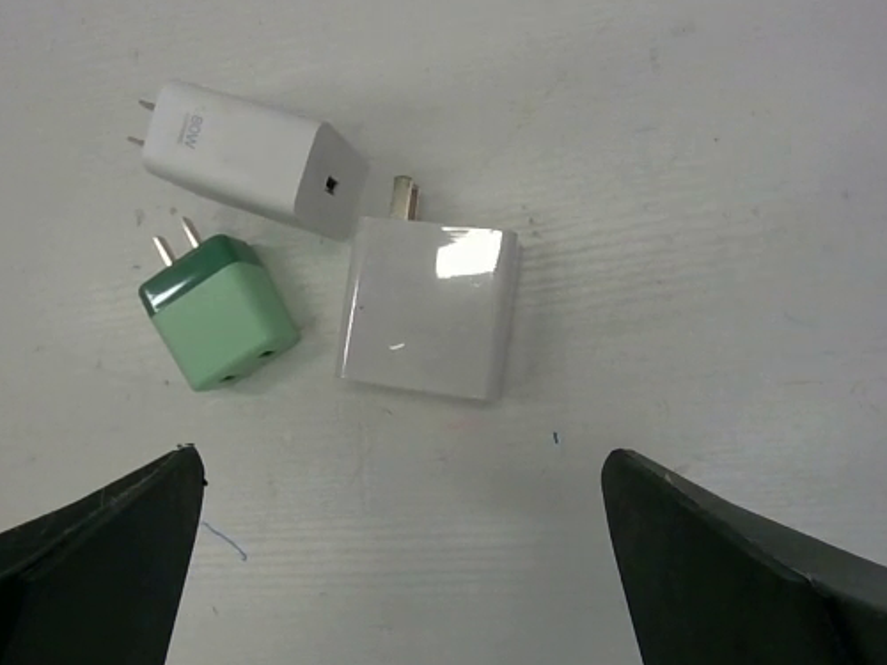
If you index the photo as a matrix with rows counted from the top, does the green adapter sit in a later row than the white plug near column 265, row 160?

yes

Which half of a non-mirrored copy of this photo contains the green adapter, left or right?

left

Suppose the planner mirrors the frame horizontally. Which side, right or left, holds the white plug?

right

